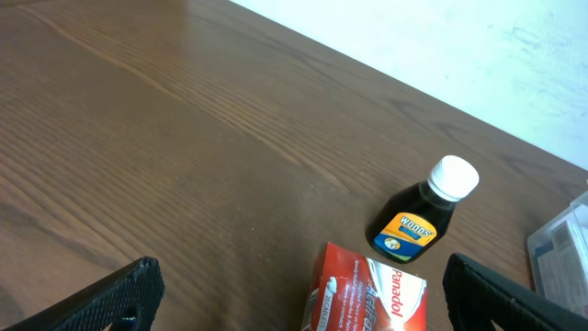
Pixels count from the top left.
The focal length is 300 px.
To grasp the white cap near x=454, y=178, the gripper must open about 3.0 cm.
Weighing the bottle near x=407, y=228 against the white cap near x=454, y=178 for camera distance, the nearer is the white cap.
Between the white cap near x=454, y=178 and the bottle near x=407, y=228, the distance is 6.0 cm.
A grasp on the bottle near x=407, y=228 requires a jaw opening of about 4.8 cm.
